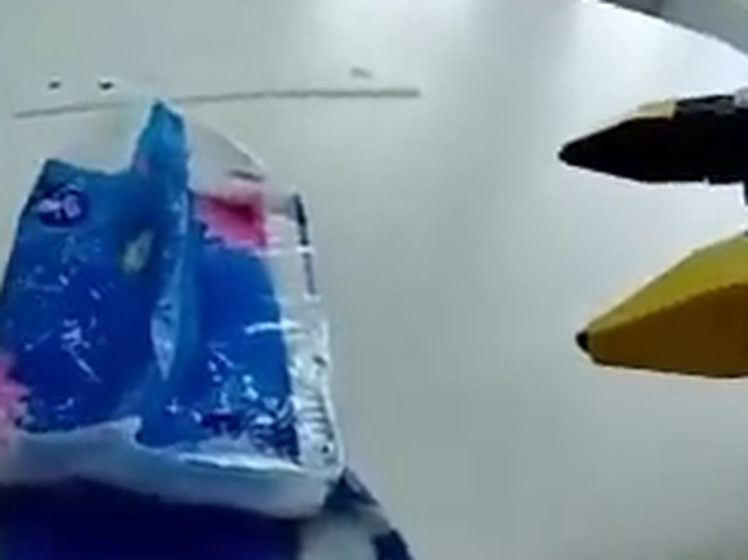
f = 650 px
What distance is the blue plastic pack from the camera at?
155 millimeters

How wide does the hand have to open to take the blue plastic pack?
104 millimeters

